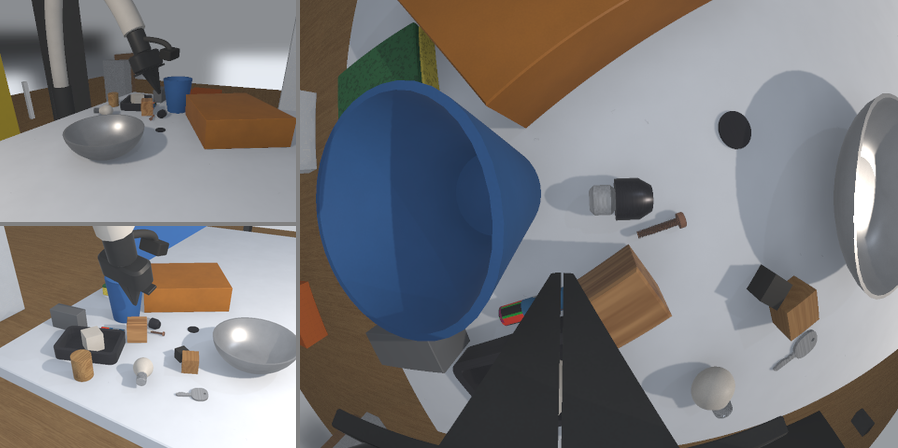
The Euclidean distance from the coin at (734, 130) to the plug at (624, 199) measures 8.8 cm.
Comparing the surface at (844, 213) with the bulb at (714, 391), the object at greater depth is the bulb at (714, 391).
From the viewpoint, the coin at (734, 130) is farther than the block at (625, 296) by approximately 2.5 cm.
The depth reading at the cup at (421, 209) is 12.2 cm.
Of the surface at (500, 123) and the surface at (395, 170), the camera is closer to the surface at (395, 170).
